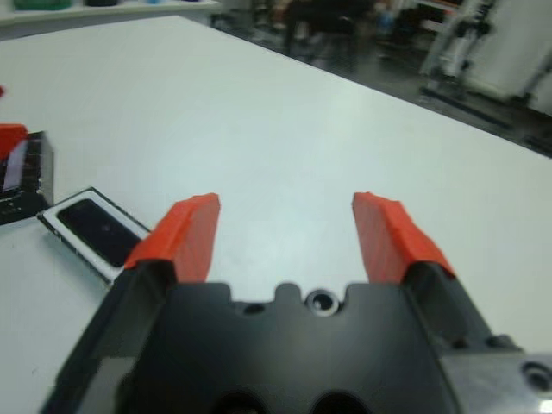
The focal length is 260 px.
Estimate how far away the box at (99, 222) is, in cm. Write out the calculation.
True size ~ 4.7 cm
Edge pixels: (74, 250), (116, 205)
Size in pixels = sqrt((116 - 74)**2 + (250 - 205)**2) = 62 px
Depth = focal length * true size / size in pixels = 260 * 4.7 / 62 = 19.7 cm
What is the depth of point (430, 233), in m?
0.270
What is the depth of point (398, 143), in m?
0.395
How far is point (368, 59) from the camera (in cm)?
276.5
